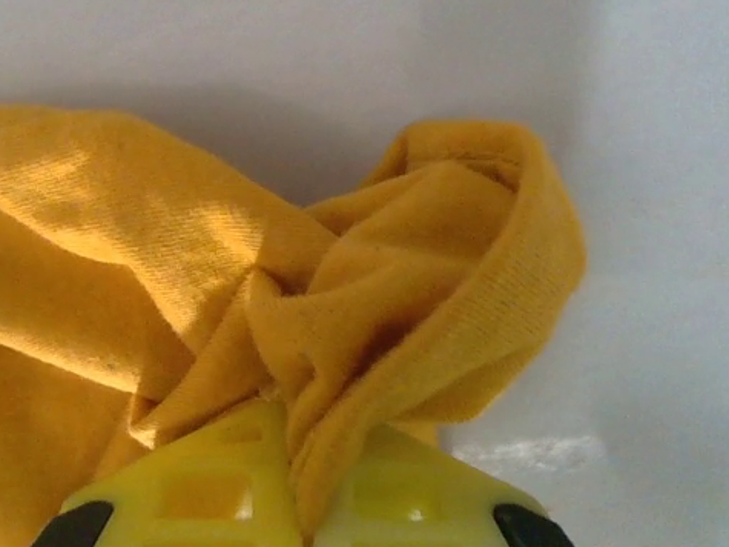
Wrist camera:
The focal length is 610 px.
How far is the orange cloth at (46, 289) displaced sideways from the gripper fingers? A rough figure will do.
For the orange cloth at (46, 289): 2 inches to the left.

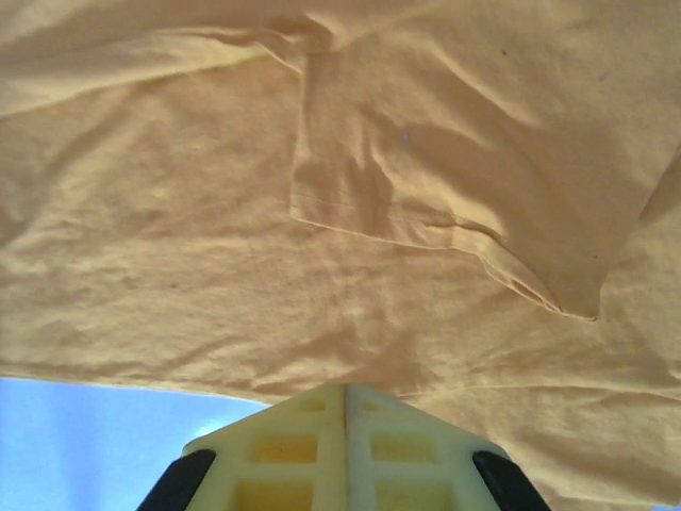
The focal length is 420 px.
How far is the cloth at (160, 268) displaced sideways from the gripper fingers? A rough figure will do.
For the cloth at (160, 268): 5 inches to the left.

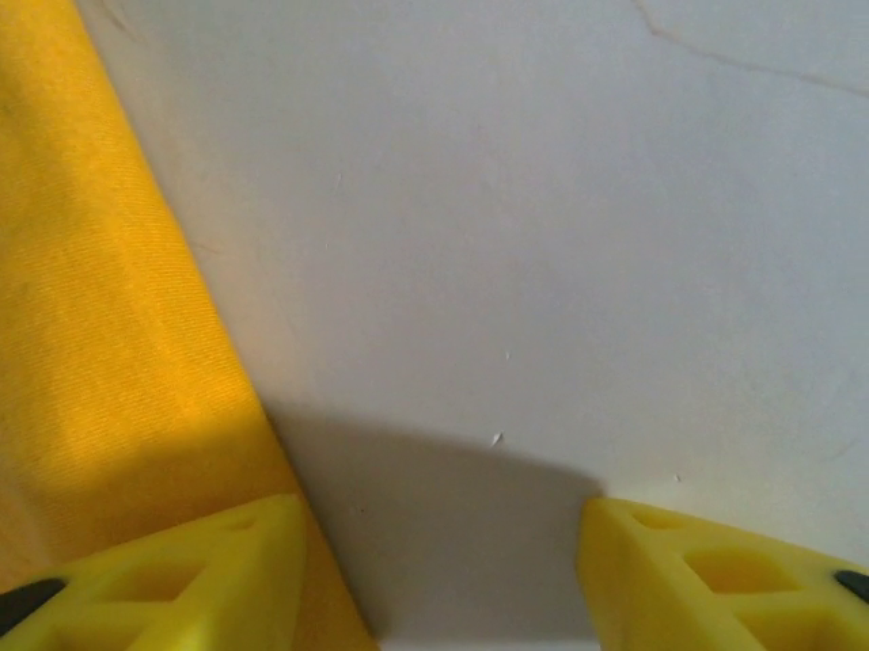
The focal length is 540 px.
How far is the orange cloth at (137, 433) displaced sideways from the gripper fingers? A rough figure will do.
For the orange cloth at (137, 433): 2 inches to the left.

